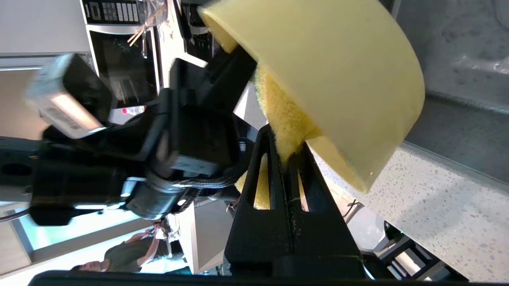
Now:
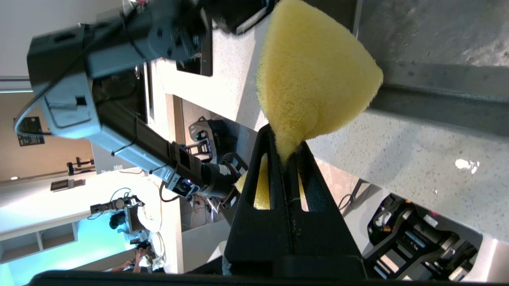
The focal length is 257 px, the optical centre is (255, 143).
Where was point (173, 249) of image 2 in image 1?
[186, 227]
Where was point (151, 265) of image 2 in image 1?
[167, 238]
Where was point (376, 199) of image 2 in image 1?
hidden
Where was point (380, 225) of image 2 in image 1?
hidden
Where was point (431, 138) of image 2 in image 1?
[495, 207]
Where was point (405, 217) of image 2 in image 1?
hidden
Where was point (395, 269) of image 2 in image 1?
[411, 271]
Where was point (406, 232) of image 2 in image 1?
hidden
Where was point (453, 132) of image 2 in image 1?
out of view
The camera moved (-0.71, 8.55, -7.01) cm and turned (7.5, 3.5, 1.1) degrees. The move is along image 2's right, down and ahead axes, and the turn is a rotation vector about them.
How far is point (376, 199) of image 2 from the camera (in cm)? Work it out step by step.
Same point in image 1: hidden, so can't triangulate
Estimated depth ≈ 105.8 cm
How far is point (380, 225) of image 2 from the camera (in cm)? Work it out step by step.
Same point in image 1: hidden, so can't triangulate
Estimated depth ≈ 106.4 cm
